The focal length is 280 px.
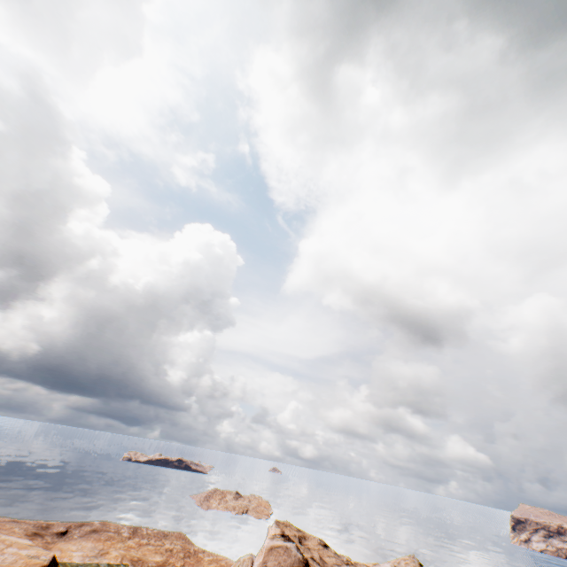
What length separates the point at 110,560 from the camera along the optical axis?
3177cm

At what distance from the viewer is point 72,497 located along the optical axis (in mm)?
74750

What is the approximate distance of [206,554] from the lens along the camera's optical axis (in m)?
40.0

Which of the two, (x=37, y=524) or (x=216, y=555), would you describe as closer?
(x=37, y=524)

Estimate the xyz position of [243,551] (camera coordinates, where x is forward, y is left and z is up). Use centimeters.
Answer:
(6175, 878, -5837)

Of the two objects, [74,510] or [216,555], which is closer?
[216,555]

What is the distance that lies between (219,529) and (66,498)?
40322 mm

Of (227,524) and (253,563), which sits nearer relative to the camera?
(253,563)

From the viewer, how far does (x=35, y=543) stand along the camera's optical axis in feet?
97.5

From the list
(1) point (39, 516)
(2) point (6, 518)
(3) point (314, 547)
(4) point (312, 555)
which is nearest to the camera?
(2) point (6, 518)

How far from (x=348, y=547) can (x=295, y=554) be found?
60.7 meters

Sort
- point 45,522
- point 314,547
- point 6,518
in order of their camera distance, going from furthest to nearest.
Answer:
point 314,547, point 45,522, point 6,518

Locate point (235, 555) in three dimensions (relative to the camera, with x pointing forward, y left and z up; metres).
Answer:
(58.66, 9.99, -56.36)

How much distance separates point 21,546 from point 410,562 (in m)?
45.7

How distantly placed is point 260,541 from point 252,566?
44.5 metres

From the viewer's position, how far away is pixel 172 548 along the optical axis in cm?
3838

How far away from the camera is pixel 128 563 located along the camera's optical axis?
32344 mm

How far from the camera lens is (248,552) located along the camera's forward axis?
203 ft

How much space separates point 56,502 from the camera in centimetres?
6862

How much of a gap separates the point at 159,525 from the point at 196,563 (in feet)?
133

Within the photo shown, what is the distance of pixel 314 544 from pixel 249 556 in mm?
18719

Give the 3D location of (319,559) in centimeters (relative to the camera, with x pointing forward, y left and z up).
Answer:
(3972, -503, -3866)

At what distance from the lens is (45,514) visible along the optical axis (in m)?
60.7
